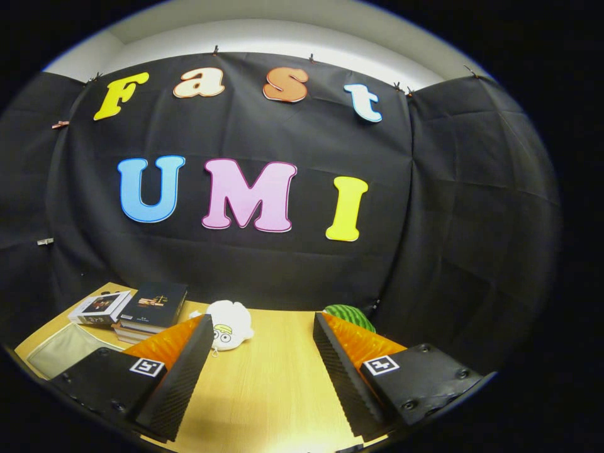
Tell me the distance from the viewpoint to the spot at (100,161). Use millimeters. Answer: 537 mm
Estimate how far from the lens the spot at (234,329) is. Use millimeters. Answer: 470 mm
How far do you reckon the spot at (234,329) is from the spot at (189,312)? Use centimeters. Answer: 26.0 cm
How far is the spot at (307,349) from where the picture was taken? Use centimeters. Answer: 51.6 cm
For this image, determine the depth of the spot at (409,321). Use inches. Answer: 33.7 in
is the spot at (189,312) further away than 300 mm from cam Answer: yes
